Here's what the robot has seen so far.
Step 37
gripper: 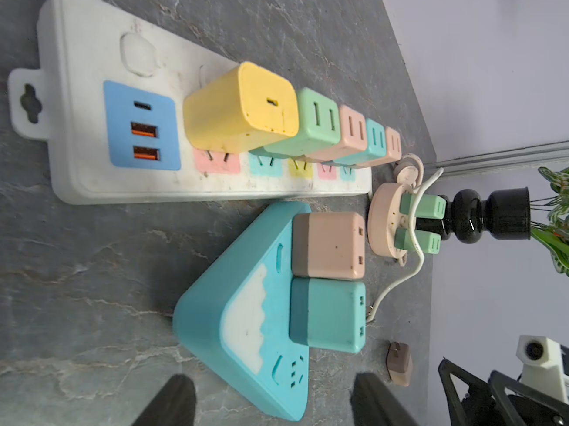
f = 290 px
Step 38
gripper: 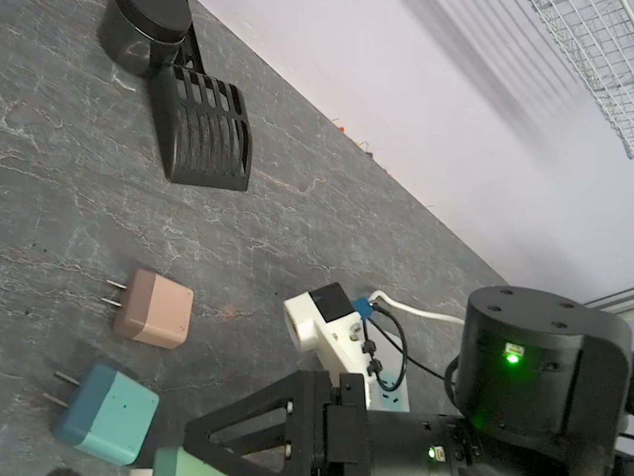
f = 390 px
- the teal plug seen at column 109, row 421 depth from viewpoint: 20.3 cm
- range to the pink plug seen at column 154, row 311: 24.8 cm
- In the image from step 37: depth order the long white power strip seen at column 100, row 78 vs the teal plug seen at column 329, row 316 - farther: the teal plug
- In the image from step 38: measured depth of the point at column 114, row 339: 24.8 cm
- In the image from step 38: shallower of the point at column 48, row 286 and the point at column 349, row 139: the point at column 48, row 286
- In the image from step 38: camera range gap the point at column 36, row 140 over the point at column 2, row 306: 5.8 cm
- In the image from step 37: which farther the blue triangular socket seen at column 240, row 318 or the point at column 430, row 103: the point at column 430, row 103
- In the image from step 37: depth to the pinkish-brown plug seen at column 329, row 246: 18.8 cm
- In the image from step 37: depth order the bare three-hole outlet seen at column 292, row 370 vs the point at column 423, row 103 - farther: the point at column 423, row 103
